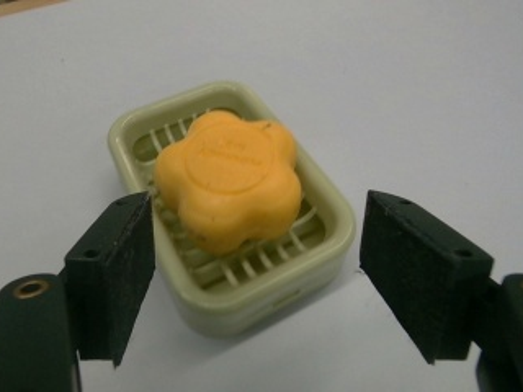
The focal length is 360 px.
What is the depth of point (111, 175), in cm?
20.9
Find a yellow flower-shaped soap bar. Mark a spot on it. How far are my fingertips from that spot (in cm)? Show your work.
Where the fingertips would meet: pixel (251, 219), depth ≈ 11.4 cm
Yellow flower-shaped soap bar: pixel (226, 180), depth ≈ 14.1 cm
Ahead = object depth − fingertip depth = 14.1 − 11.4 = 2.7 cm
Right of the fingertips ≈ -0.7 cm
Down from the fingertips ≈ -1.4 cm
Distance = √(ahead² + right² + down²) = √(2.7² + (-0.7)² + (-1.4)²) = 3.1 cm
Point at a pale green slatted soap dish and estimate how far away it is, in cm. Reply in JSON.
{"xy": [224, 307], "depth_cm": 13.5}
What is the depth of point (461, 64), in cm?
25.7
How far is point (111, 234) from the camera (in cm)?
7.8
